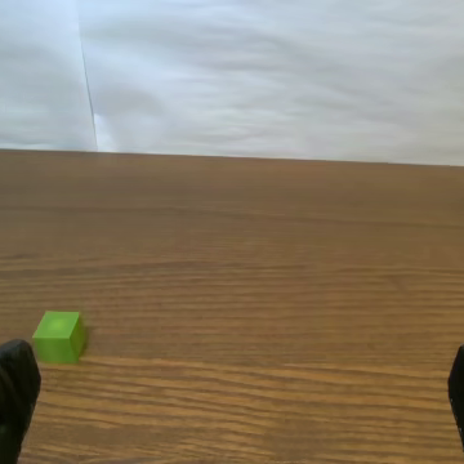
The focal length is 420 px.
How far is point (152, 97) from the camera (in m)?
0.589
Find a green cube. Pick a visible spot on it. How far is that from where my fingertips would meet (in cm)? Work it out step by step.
Where the fingertips would meet: at (242, 366), depth ≈ 9.9 cm
Green cube: at (58, 339), depth ≈ 29.5 cm
Forward = object depth − fingertip depth = 29.5 − 9.9 = 19.6 cm
Right of the fingertips ≈ -12.8 cm
Down from the fingertips ≈ 4.2 cm
Distance = √(forward² + right² + down²) = √(19.6² + (-12.8)² + 4.2²) = 23.8 cm
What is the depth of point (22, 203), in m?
0.501
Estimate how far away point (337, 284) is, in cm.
39.0
